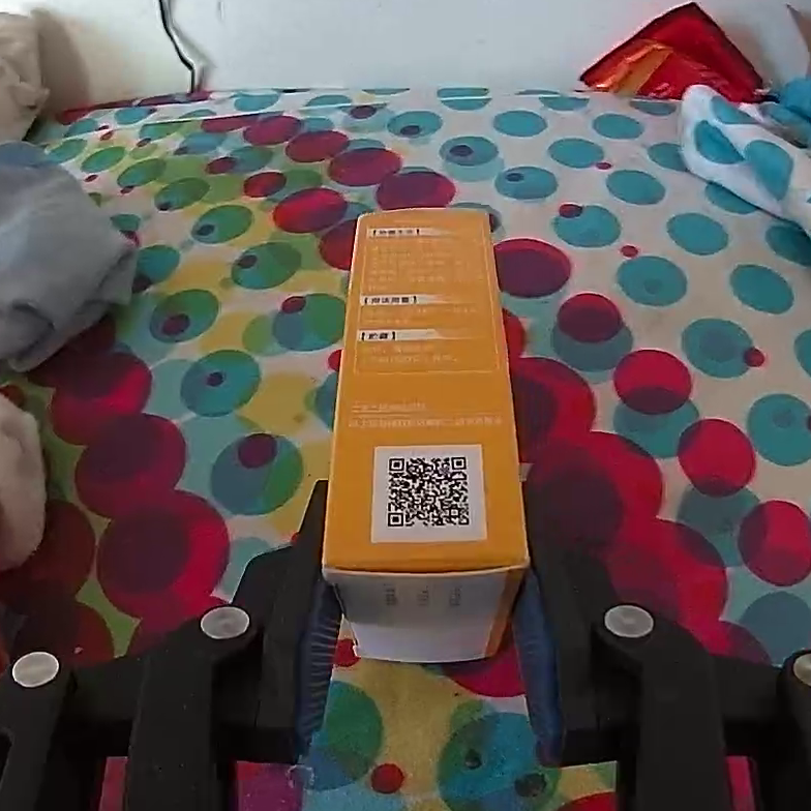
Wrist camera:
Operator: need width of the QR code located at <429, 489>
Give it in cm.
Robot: 1.6 centimetres.
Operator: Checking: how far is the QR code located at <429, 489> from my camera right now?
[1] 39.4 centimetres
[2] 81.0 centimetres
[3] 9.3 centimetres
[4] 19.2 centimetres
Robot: 3
